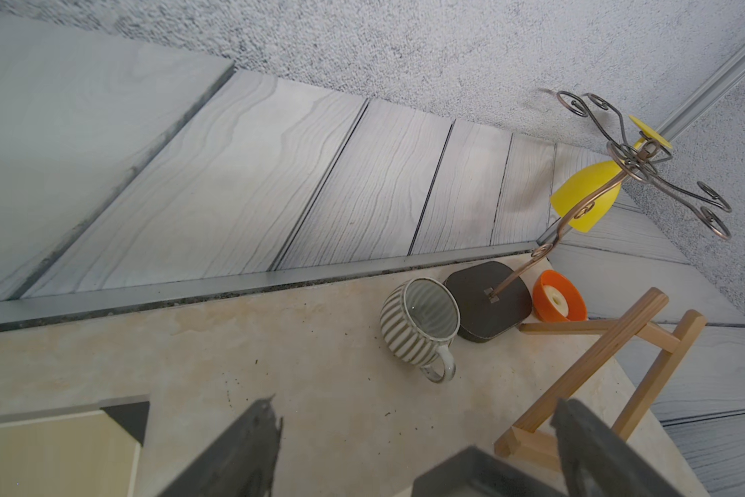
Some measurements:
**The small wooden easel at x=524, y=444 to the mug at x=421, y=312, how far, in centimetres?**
About 18.3 cm

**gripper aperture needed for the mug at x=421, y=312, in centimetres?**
About 9.6 cm

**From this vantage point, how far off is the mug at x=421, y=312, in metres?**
About 0.439 m

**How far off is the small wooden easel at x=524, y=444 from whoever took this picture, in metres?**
About 0.391 m

